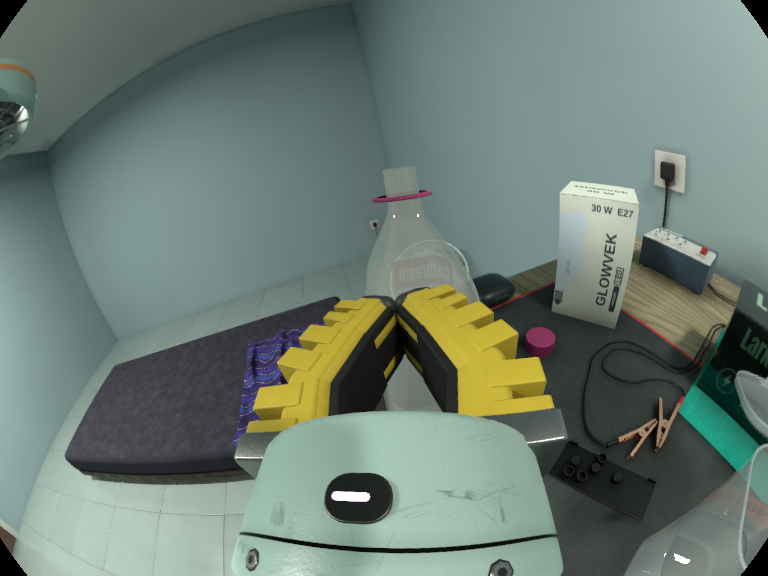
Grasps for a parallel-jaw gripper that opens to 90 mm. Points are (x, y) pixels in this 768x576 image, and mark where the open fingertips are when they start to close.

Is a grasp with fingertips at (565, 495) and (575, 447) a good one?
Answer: Yes

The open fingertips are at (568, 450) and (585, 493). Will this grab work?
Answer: Yes

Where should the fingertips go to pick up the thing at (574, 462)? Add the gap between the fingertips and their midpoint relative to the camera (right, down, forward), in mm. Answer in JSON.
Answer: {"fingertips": [[556, 442], [590, 505]], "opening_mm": 67, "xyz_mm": [150, 147, 147]}

